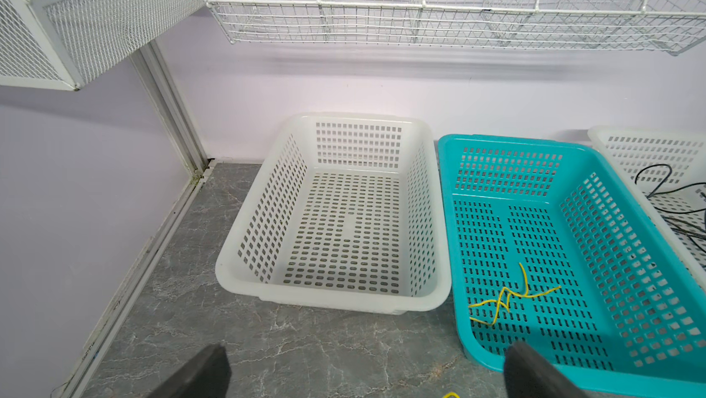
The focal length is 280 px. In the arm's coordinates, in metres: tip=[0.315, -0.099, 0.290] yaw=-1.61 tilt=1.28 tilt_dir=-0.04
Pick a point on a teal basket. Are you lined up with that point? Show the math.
Teal basket: at (630, 329)
Spot straight below the gripper: below the picture
Gap right in the picture ~ 0.342 m
Gap up in the picture ~ 0.114 m
Picture right, in the arm's axes = (cos(yaw), sin(yaw)) = (cos(-1.61), sin(-1.61)) = (-0.039, -0.999)
Picture up, in the arm's axes = (-sin(yaw), cos(yaw)) = (0.999, -0.039)
Move = gap right * picture right + gap up * picture up = 0.342 * (-0.039, -0.999) + 0.114 * (0.999, -0.039) = (0.101, -0.346) m
New position = tip + move = (0.315, -0.099) + (0.101, -0.346) = (0.416, -0.445) m
Distance to move = sqrt(0.101**2 + (-0.346)**2) = 0.360 m
Lined up (within 0.02 m)? 0.360 >= 0.02, so no
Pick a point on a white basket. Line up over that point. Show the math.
White basket: at (337, 239)
Spot straight below the gripper: below the picture
Gap right in the picture ~ -0.027 m
Gap up in the picture ~ 0.265 m
Picture right, in the arm's axes = (cos(yaw), sin(yaw)) = (cos(-1.61), sin(-1.61)) = (-0.039, -0.999)
Picture up, in the arm's axes = (-sin(yaw), cos(yaw)) = (0.999, -0.039)
Move = gap right * picture right + gap up * picture up = -0.027 * (-0.039, -0.999) + 0.265 * (0.999, -0.039) = (0.266, 0.017) m
New position = tip + move = (0.315, -0.099) + (0.266, 0.017) = (0.581, -0.082) m
Distance to move = sqrt(0.266**2 + 0.017**2) = 0.267 m
Lined up before the move (within 0.02 m)? 0.267 >= 0.02, so no
